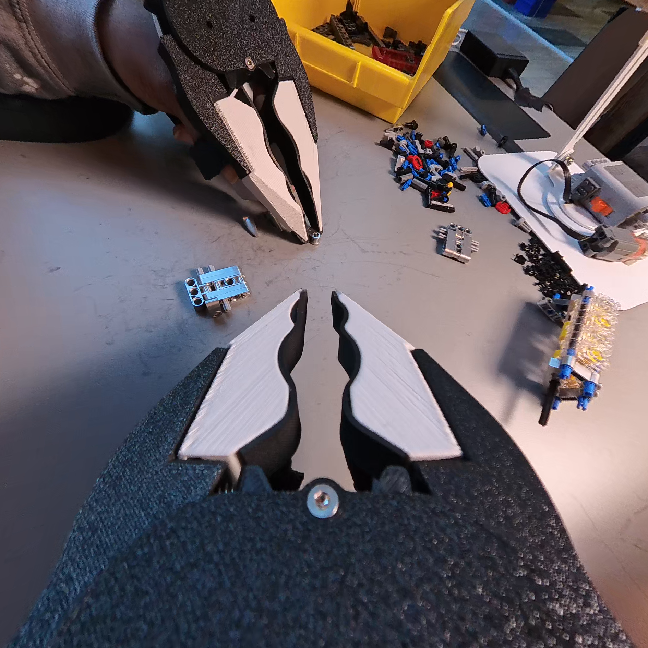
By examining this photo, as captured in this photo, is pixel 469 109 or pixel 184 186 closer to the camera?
pixel 184 186

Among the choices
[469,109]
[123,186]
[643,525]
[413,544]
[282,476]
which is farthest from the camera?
[469,109]

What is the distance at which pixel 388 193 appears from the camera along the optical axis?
0.922 ft

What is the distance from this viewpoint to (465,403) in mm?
77

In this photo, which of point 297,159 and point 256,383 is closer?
point 256,383

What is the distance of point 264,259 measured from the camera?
0.216 m

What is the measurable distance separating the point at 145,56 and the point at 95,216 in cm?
11.1

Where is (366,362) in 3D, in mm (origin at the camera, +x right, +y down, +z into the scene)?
(14, 13, 91)

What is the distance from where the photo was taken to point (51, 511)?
128 mm

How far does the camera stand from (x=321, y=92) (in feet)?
1.147

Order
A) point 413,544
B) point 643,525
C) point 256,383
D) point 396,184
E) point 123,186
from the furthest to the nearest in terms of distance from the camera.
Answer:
point 396,184 > point 123,186 > point 643,525 > point 256,383 > point 413,544

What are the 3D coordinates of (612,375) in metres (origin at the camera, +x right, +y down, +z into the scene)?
(0.233, 0.041, 0.224)

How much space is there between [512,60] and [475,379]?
1.900 feet

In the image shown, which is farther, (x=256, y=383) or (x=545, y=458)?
(x=545, y=458)

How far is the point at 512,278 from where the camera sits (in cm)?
25.6

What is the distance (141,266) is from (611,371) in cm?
37.3

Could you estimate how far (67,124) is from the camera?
0.746 feet

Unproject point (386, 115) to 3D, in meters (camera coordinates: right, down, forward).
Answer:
(0.076, -0.252, 0.336)

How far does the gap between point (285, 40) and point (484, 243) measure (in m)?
0.232

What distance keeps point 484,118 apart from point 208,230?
43.0cm

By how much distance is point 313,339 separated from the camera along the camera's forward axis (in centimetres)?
19.2

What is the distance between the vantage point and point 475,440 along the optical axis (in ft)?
0.220

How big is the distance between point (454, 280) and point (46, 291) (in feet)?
0.977
